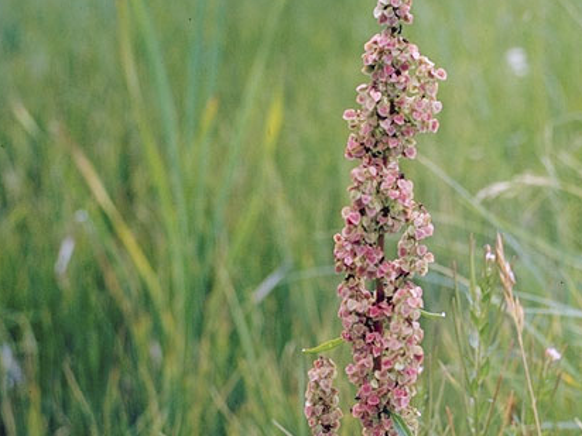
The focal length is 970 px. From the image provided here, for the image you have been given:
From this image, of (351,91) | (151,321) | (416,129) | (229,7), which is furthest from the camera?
(229,7)

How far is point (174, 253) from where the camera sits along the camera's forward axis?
164 centimetres

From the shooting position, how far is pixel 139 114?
1.74 meters

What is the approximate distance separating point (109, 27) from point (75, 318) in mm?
2481

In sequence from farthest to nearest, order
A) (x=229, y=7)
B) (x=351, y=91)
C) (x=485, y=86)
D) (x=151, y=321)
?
(x=229, y=7)
(x=351, y=91)
(x=485, y=86)
(x=151, y=321)

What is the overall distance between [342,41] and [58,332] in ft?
8.02

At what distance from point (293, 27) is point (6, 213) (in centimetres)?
211

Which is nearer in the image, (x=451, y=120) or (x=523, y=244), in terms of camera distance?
(x=523, y=244)

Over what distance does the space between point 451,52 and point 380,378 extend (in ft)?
8.14

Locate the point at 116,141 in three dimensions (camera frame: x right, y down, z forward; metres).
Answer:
(-0.48, -0.21, 2.72)

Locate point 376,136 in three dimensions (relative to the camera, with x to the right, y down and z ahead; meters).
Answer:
(0.06, -0.06, 0.67)

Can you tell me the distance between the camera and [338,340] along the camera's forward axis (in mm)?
676

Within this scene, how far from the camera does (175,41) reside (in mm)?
3960

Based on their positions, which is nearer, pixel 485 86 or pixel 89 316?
pixel 89 316

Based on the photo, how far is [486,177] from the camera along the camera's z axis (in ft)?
7.54

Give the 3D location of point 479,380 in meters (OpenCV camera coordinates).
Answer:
(0.15, 0.13, 0.79)

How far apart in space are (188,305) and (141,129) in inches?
13.0

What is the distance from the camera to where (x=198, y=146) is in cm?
175

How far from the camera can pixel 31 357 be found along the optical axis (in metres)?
1.71

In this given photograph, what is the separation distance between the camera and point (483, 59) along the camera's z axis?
291 cm

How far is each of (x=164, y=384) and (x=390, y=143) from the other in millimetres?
869

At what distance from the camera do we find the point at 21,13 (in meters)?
4.37

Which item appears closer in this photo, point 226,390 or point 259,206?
point 226,390
